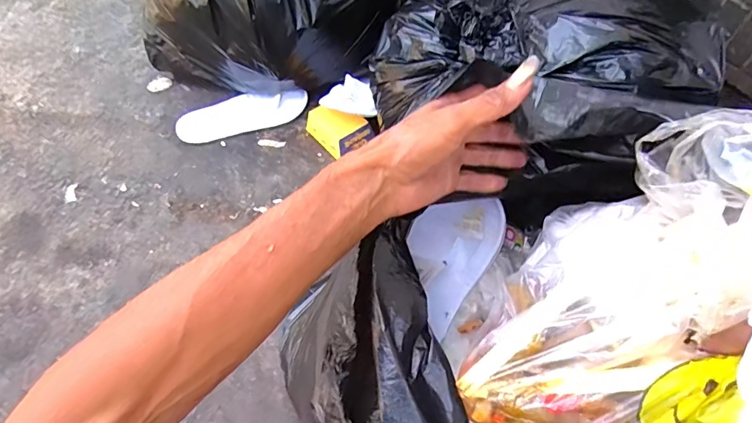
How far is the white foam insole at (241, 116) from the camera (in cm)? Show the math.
Edges: (174, 130), (307, 99)
Physical size ≈ 27.4 cm
Size in pixels = sqrt((307 - 174)^2 + (130 - 99)^2) = 137 px
Focal length ≈ 470 px
Depth = focal length * physical size / size in pixels = 470 * 27.4 / 137 = 94.0 cm
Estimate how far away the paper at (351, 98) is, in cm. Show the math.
Edges: (319, 99), (377, 113)
Physical size ≈ 10.9 cm
Size in pixels = sqrt((377 - 319)^2 + (113 - 99)^2) = 60 px
Depth = focal length * physical size / size in pixels = 470 * 10.9 / 60 = 85.4 cm
